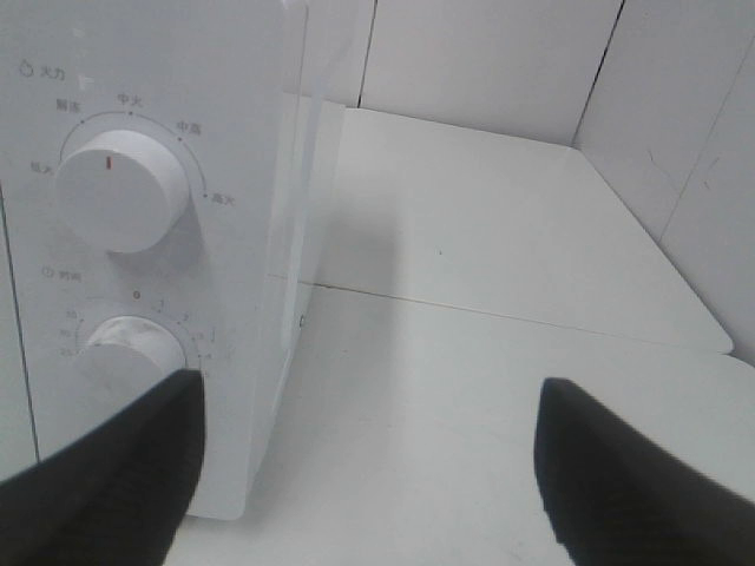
Input: The gripper must shift which way to line up with the round button located at (122,185), left or right?
Output: Left
Input: Say the depth of the round button located at (122,185).
Output: 181 millimetres
Input: To get the round button located at (122,185) straight ahead of the gripper, up or down in its camera view?
Output: Up
